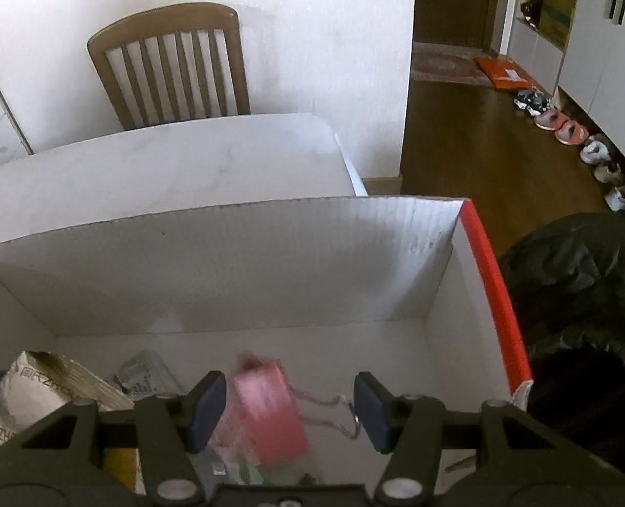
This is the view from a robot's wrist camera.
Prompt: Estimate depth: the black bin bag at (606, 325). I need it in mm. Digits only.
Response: 255

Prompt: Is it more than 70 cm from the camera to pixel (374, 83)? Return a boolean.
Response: True

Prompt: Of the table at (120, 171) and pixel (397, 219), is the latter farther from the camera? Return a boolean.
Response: False

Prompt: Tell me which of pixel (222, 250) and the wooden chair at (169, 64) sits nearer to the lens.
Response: pixel (222, 250)

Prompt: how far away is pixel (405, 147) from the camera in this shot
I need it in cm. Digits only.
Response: 146.4

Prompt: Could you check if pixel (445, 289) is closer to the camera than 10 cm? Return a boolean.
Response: False

